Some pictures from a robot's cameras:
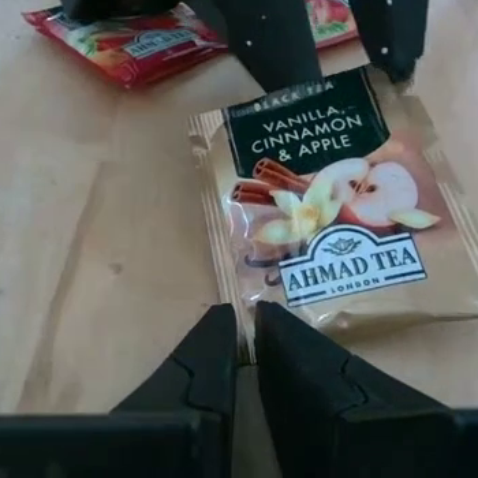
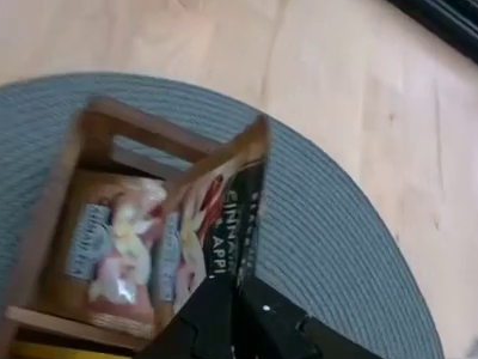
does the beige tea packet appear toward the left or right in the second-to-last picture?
right
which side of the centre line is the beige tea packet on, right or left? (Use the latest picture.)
left
